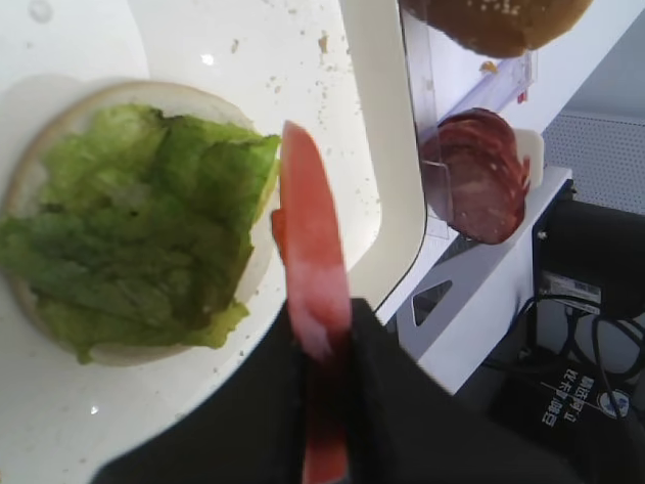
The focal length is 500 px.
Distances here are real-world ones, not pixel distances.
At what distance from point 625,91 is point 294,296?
1.841m

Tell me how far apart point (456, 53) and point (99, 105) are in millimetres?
230

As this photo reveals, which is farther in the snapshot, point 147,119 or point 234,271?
point 234,271

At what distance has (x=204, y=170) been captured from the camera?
0.143 meters

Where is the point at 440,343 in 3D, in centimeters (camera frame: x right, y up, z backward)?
(11.1, -9.5, -48.1)

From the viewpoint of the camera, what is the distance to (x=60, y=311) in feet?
0.467

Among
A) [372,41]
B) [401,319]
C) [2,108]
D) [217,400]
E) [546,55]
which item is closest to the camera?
[217,400]

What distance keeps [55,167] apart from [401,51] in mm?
149

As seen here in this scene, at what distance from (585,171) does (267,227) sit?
1.735 metres

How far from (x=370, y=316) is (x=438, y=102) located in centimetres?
22.6

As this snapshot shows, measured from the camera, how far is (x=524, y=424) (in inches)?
111.19

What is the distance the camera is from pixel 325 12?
20.6 centimetres

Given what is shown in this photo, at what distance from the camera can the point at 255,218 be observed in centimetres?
17.2

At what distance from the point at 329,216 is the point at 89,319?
0.278 ft

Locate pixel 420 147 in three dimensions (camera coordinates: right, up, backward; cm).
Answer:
(4.9, 4.7, -24.7)

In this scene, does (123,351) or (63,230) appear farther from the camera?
(123,351)

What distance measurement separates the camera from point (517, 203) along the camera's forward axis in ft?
0.826

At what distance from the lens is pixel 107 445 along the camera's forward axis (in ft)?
0.620

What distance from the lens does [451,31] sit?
219 mm

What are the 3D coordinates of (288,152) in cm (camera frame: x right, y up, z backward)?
(-0.8, 2.0, -11.0)

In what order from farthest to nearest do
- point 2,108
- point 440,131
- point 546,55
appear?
point 546,55, point 440,131, point 2,108

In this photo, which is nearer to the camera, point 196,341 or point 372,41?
point 196,341

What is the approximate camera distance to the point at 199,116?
0.154 meters
